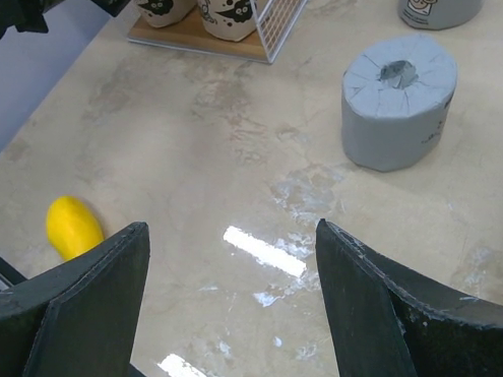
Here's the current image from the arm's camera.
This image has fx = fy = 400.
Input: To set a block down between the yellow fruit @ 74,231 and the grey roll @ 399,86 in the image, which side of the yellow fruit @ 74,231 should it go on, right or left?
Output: Right
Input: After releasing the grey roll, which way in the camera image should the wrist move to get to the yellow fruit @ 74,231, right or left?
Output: Left
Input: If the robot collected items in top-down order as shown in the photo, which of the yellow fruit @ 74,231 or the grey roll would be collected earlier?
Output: The grey roll
